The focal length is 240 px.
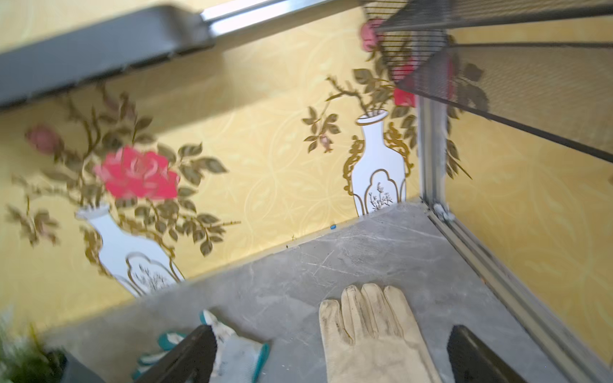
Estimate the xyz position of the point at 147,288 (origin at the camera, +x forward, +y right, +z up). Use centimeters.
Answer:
(58.2, -35.9, -20.9)

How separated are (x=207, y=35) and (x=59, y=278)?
570 millimetres

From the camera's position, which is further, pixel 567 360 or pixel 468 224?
pixel 468 224

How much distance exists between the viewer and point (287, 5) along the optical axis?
344mm

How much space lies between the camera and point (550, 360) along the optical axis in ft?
0.837

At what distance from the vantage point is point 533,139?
0.288m

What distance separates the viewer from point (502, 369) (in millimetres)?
63

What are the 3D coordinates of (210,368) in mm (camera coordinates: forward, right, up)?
(95, -36, -64)

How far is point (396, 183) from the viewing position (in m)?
0.542

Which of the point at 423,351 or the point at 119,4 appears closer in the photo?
the point at 423,351

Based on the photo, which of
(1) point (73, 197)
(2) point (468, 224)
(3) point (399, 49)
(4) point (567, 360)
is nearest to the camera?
(4) point (567, 360)

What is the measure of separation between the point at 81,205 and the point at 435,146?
2.251 ft

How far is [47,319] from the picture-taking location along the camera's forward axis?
1.898 ft

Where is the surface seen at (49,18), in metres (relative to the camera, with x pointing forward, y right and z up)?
(0.360, -0.337, 0.212)

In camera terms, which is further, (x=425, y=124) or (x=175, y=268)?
(x=175, y=268)

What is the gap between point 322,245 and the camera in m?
0.503

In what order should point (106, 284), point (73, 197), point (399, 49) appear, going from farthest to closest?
point (106, 284), point (73, 197), point (399, 49)

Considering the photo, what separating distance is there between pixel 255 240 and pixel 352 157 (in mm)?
280

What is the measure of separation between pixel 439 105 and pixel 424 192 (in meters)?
0.191

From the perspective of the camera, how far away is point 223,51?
0.395 m

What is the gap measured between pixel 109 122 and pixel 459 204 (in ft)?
2.099

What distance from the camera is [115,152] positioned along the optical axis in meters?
0.450

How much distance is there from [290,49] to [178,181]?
30.4cm
